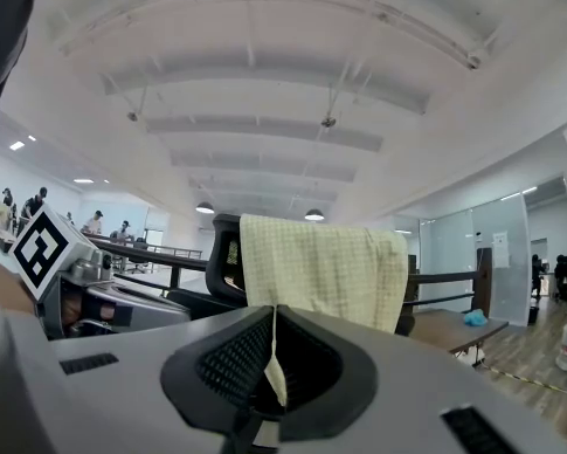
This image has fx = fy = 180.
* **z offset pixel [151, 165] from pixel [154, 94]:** 1.79 m
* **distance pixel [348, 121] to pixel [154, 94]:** 3.61 m
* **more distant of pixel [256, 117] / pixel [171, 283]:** pixel [256, 117]
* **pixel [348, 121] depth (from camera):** 2.84 m
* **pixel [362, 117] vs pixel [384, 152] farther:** pixel [384, 152]
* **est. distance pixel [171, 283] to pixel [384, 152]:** 4.32 m
